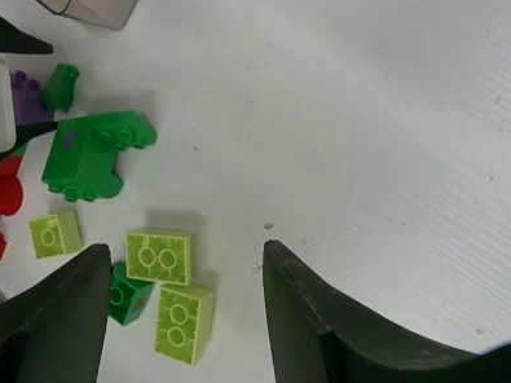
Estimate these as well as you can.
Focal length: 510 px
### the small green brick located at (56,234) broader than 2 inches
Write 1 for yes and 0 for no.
0

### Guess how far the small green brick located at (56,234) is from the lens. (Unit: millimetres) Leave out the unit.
378

